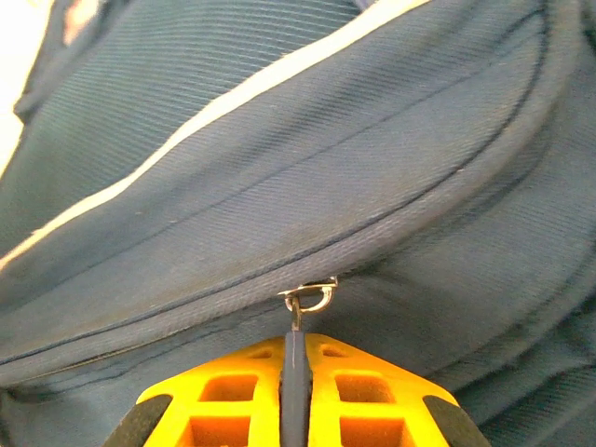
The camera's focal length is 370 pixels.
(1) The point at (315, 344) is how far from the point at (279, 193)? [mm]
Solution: ~40 millimetres
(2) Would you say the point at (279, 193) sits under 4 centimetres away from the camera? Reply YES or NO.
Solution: NO.
